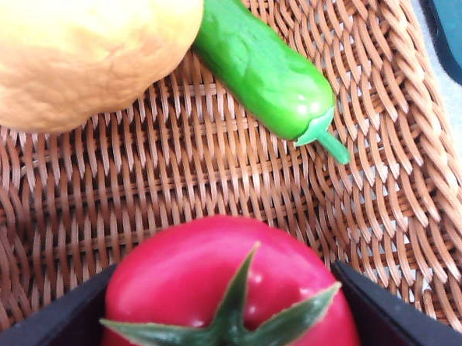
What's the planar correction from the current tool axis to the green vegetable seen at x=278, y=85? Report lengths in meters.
0.020 to the right, then 0.059 up
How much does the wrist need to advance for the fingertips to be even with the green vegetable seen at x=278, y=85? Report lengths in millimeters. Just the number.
44
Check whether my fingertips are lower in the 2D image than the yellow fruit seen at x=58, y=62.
Yes
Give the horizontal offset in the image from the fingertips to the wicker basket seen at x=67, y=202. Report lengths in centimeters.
7.1 to the left
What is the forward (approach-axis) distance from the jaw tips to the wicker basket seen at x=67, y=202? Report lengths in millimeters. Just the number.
38
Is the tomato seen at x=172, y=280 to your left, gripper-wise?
Yes
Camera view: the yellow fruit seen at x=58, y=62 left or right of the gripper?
left
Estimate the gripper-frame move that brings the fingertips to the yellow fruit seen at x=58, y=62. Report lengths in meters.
0.056 to the left, then 0.068 up, then 0.018 forward
